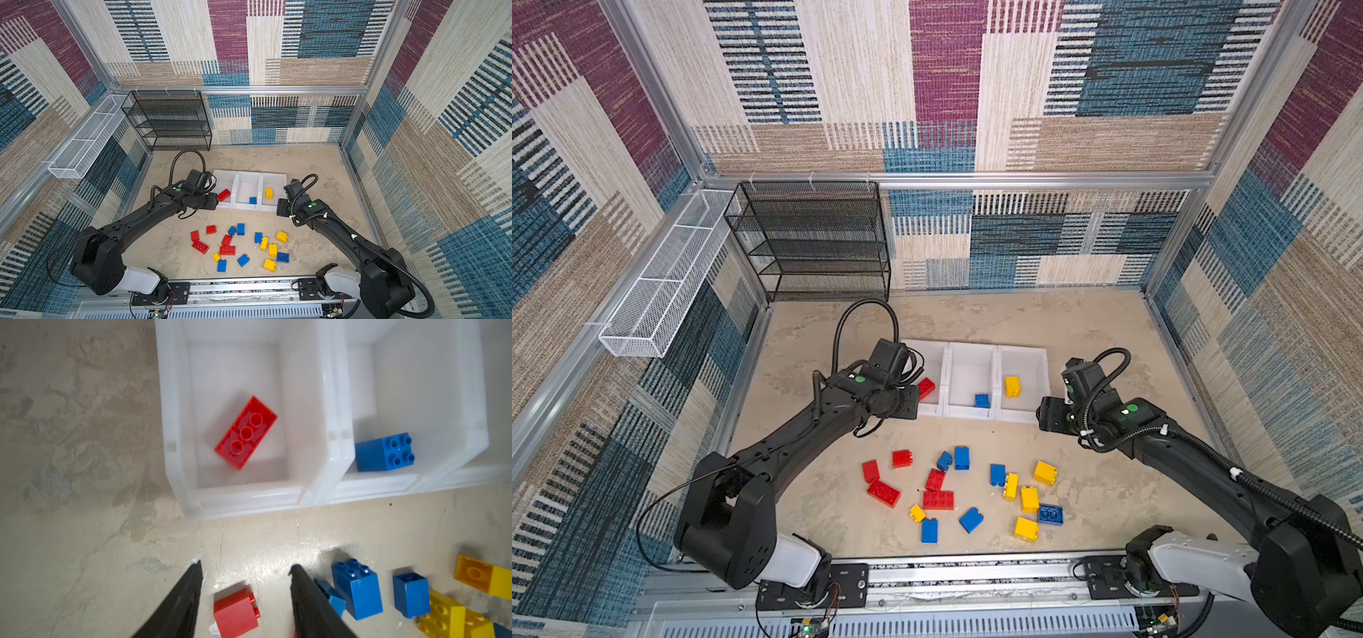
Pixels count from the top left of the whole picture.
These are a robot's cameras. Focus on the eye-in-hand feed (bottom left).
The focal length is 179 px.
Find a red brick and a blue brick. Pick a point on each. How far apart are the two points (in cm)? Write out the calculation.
Red brick: at (246, 433), depth ≈ 17.2 cm
Blue brick: at (384, 453), depth ≈ 17.7 cm
Offset in the image plane ≈ 13.8 cm
Depth offset = 17.7 - 17.2 = 0.5 cm
Total distance = sqrt(offset in the image plane^2 + depth offset^2) = sqrt(13.8^2 + 0.5^2) = 13.8 cm
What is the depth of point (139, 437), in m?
0.18
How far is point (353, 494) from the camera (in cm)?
17.5
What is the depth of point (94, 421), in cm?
17.6
